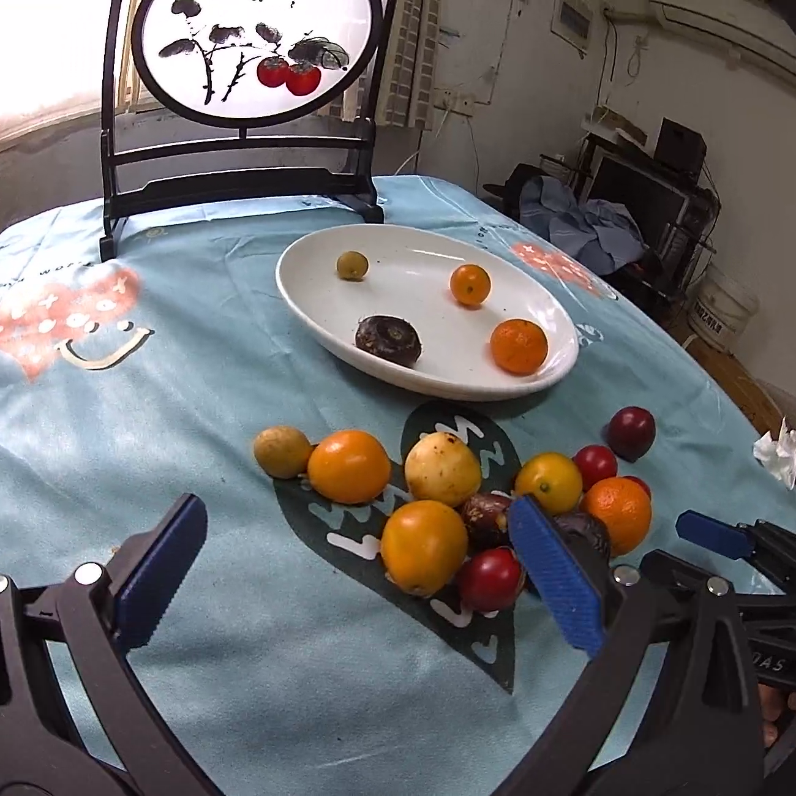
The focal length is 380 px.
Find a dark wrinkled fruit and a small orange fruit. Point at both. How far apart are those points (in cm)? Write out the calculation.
Dark wrinkled fruit: at (388, 338), depth ≈ 23.5 cm
Small orange fruit: at (348, 468), depth ≈ 16.9 cm
Difference across the image ≈ 7.2 cm
Depth difference = 23.5 - 16.9 = 6.6 cm
Total distance = √(difference across the image² + depth difference²) = √(7.2² + 6.6²) = 9.8 cm
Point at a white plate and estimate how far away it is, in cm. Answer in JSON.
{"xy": [412, 264], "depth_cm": 37.5}
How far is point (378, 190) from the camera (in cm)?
60.6
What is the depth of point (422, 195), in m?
0.602
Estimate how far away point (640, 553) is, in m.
0.168
